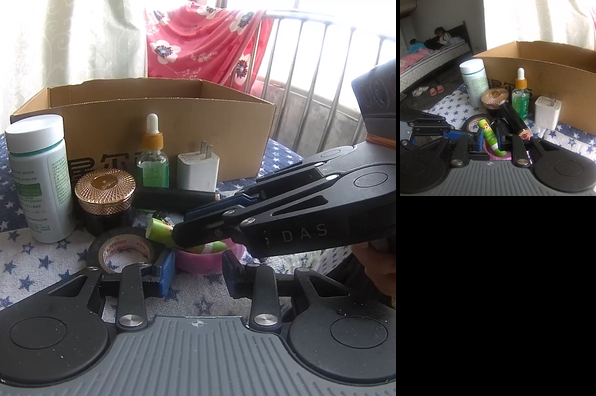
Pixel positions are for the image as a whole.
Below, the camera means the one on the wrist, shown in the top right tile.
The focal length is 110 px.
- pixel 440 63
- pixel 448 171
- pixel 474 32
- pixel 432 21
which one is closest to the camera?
pixel 448 171

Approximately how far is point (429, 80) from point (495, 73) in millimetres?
1813

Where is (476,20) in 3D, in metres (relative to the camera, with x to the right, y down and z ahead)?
(-0.363, -1.400, 1.658)

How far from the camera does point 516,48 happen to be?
1.150ft

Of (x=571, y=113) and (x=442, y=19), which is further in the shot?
(x=442, y=19)

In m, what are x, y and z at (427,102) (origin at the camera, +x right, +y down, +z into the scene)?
(-0.907, 0.048, 1.252)

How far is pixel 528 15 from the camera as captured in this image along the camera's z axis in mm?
509

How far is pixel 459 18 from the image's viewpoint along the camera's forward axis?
5.746 ft

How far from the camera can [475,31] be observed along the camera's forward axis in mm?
1791

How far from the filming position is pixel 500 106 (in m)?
0.189

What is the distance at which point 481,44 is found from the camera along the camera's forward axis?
192.3 centimetres

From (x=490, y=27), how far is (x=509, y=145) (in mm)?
475

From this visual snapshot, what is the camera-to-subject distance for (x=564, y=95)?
0.147 meters

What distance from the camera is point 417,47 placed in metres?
1.631

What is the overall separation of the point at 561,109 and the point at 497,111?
110 millimetres

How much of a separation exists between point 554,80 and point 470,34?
219.3cm

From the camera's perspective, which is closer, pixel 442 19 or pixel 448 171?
pixel 448 171
